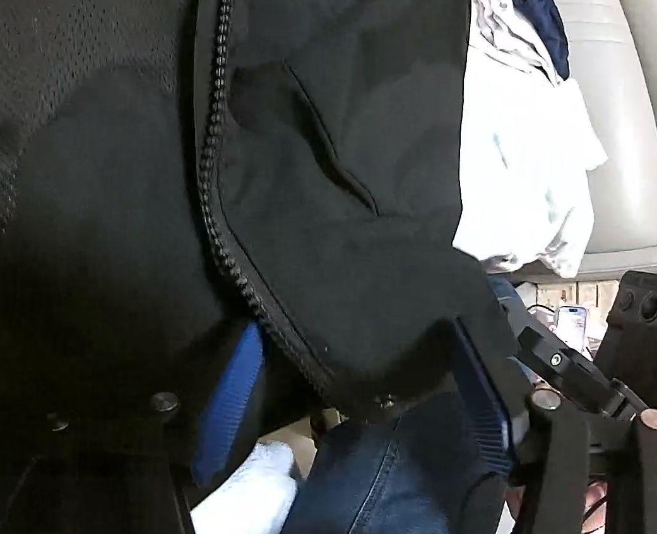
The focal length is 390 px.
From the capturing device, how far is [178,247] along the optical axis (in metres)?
0.11

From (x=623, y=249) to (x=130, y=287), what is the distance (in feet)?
3.19

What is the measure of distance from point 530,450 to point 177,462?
0.07m

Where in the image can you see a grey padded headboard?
(626, 89)

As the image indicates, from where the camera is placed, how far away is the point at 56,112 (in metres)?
0.08

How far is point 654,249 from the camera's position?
2.104 feet

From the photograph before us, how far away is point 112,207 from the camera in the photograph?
0.10m

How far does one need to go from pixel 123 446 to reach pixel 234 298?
6.7cm

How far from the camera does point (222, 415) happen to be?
0.08m

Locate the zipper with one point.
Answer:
[219, 108]

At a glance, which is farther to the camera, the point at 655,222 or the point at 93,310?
the point at 655,222

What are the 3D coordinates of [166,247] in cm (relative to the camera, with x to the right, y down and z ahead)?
(-4.8, -0.5, 10.9)

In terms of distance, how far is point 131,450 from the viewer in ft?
0.21

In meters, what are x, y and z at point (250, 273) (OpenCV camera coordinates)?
(-0.024, 0.002, 0.117)

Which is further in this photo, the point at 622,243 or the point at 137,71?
the point at 622,243

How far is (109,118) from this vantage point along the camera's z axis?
0.301 ft

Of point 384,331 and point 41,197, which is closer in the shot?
point 41,197

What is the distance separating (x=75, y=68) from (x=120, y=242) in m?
0.05

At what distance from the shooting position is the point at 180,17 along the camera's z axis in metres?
0.10
